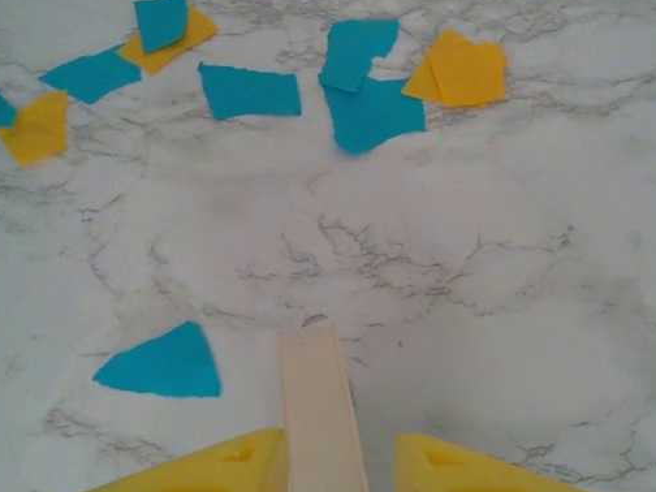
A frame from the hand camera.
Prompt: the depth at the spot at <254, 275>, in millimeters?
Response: 295

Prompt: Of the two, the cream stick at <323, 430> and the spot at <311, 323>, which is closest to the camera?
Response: cream stick at <323, 430>

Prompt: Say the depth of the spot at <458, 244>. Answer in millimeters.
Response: 295

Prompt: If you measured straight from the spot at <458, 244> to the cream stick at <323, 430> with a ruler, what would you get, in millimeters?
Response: 208

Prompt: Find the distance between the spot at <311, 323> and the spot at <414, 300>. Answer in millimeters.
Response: 58

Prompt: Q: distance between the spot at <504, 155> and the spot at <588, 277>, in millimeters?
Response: 90

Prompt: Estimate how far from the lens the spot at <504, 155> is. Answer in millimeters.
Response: 318

